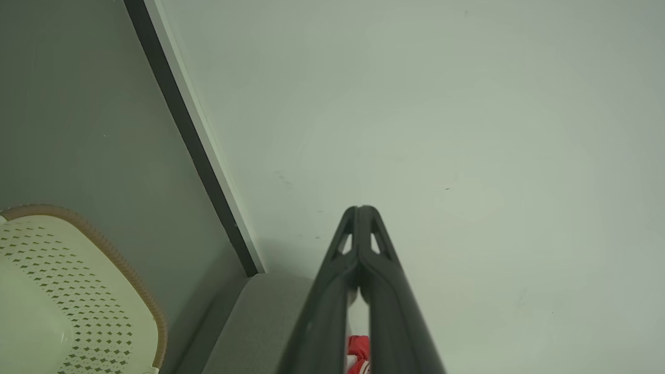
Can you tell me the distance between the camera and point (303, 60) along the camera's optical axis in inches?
22.21

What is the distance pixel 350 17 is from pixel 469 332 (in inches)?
34.63

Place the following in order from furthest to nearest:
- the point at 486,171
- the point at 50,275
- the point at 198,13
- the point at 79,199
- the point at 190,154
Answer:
the point at 190,154 > the point at 486,171 > the point at 198,13 > the point at 79,199 > the point at 50,275

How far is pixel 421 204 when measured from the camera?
676 mm

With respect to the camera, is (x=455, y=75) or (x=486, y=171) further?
(x=486, y=171)

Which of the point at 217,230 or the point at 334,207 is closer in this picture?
the point at 334,207

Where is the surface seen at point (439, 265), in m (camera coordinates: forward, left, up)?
(0.729, -0.275, -0.201)

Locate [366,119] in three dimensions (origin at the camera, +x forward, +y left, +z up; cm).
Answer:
(60.8, -7.2, 13.7)

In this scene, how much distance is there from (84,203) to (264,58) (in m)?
0.388

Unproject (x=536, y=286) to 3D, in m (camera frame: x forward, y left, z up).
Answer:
(0.704, -0.529, -0.256)

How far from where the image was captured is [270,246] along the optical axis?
2.672 ft

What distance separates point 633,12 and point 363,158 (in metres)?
0.514

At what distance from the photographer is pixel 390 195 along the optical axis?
68.8 cm

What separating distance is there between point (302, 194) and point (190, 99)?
302 millimetres

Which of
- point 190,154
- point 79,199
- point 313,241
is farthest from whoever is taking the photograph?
point 313,241

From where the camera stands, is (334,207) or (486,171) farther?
(334,207)

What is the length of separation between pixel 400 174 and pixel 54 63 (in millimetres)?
623

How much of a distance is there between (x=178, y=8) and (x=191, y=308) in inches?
24.89

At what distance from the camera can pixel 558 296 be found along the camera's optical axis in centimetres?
70.5

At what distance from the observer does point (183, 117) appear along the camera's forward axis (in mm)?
656

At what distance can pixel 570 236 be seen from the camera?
0.613m

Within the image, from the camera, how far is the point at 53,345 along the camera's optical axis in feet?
1.333

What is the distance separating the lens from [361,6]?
51.1cm
